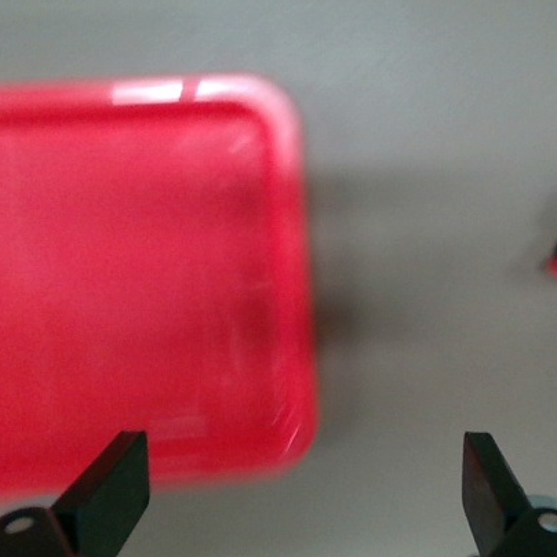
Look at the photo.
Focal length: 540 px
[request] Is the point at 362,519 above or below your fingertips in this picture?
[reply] Below
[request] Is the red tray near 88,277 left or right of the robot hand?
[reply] Left
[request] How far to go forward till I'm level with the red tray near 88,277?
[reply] Around 19.9 cm
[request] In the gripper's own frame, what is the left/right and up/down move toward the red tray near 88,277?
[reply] Left 16.1 cm / up 2.0 cm
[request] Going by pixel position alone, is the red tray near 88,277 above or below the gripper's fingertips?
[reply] Above
